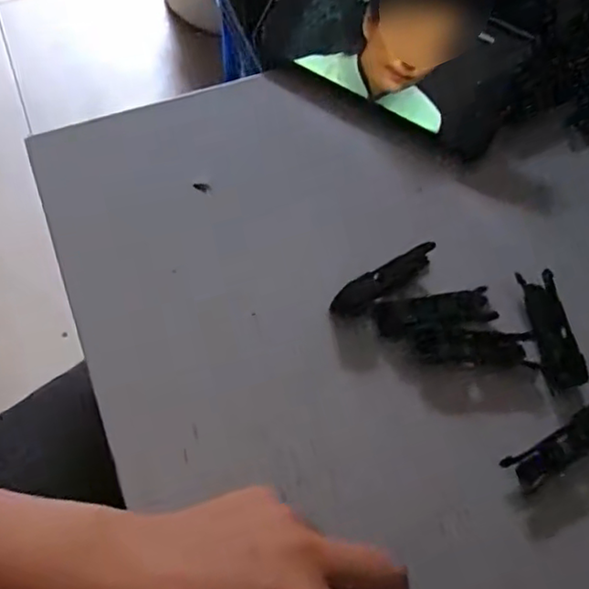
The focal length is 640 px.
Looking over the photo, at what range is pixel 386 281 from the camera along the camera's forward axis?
352mm

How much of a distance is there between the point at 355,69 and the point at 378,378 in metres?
0.205

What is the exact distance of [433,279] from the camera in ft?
1.163

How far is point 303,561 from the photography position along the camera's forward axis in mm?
246

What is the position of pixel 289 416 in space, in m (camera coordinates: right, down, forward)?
(-0.002, 0.063, 0.330)

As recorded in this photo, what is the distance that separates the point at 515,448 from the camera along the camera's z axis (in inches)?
12.71

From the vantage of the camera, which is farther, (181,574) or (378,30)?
(378,30)

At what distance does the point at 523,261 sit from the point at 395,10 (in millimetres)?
174

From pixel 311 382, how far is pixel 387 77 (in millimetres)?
203

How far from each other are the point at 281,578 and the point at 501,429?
144 mm

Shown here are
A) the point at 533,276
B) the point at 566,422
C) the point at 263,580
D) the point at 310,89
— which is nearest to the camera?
the point at 263,580

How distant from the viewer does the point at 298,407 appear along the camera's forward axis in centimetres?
33.1

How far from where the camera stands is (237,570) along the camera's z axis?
248mm

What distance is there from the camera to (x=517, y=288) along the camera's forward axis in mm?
360

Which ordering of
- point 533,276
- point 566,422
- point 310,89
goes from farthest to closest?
point 310,89 → point 533,276 → point 566,422

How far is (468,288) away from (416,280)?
0.098ft

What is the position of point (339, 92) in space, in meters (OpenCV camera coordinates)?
(0.028, -0.128, 0.400)

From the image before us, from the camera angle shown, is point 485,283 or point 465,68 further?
point 465,68

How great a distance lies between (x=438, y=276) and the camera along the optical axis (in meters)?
0.355

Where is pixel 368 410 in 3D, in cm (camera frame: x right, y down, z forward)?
(3.8, 6.0, 33.2)

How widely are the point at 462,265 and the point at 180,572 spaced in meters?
0.215

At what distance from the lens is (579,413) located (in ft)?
1.081

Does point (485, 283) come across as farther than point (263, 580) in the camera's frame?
Yes
